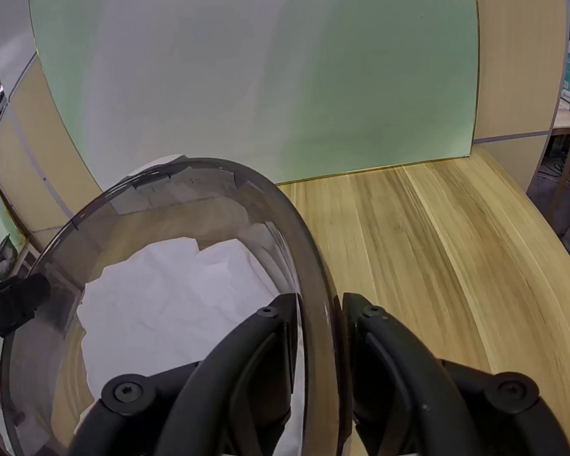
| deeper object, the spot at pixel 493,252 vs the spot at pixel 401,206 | the spot at pixel 401,206 |
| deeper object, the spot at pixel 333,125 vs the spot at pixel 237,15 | the spot at pixel 333,125 |
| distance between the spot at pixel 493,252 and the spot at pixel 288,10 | 586 millimeters |
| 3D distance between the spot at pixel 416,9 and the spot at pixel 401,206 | 411 millimeters |
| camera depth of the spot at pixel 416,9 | 267 millimeters |
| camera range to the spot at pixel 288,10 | 314 millimeters |
